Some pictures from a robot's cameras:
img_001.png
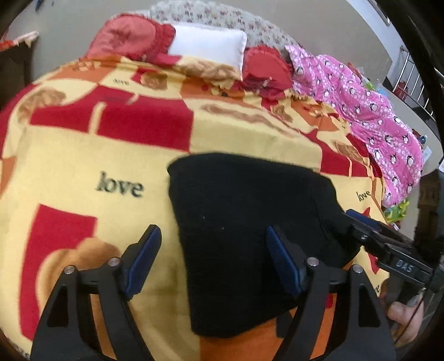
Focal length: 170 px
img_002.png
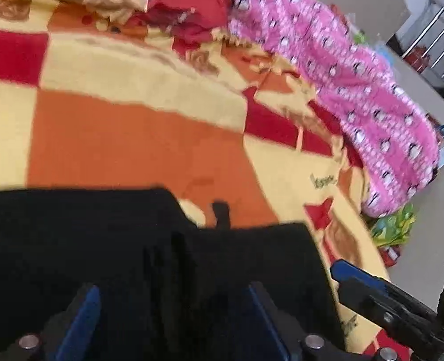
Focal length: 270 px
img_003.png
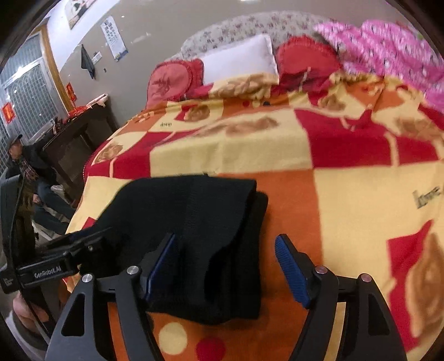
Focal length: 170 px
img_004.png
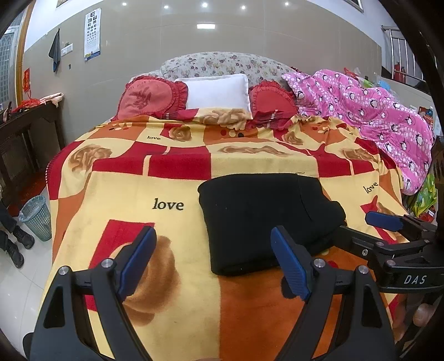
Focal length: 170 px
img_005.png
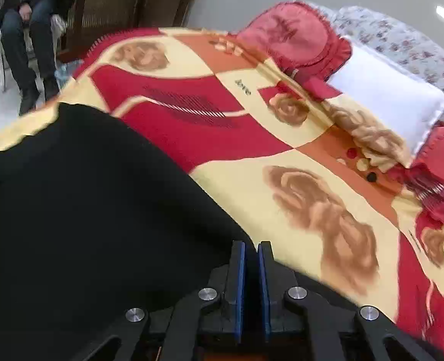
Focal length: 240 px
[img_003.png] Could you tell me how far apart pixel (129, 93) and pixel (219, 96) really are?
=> Approximately 120.3 centimetres.
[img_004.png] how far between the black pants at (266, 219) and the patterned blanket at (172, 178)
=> Approximately 18.6 centimetres.
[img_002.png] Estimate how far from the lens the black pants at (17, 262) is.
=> Approximately 9.3 centimetres.
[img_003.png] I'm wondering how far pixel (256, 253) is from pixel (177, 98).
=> Approximately 75.9 centimetres.
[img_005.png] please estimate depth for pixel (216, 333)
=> Approximately 6.0 centimetres.
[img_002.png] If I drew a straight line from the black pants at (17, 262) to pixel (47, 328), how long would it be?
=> Approximately 4.7 centimetres.
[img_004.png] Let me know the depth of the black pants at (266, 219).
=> Approximately 19.6 centimetres.
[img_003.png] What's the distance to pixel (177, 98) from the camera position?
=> Approximately 67.2 centimetres.
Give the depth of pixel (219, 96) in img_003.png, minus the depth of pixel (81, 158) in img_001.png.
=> 43.3 centimetres.
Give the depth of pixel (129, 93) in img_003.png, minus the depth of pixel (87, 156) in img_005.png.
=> 102.1 centimetres.
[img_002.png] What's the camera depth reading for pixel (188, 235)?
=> Approximately 15.3 centimetres.
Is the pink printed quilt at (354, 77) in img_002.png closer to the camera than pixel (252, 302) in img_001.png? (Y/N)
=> N.
